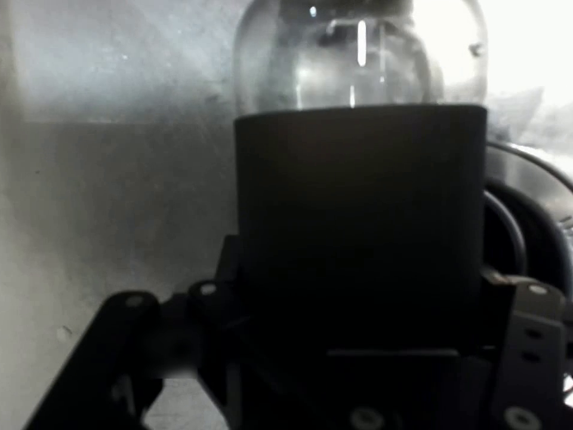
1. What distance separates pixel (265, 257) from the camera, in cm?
Pixel (265, 257) sits about 11.8cm away.
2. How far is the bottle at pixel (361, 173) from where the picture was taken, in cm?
Roughly 10.8cm from the viewpoint.
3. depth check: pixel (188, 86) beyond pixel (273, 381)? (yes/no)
Yes
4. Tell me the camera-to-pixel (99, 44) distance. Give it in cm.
Estimated at 19.5cm.
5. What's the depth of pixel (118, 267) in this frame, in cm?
Approximately 21.1cm.
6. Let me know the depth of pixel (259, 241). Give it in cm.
Close to 11.8cm.
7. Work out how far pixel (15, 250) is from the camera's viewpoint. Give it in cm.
Estimated at 22.1cm.
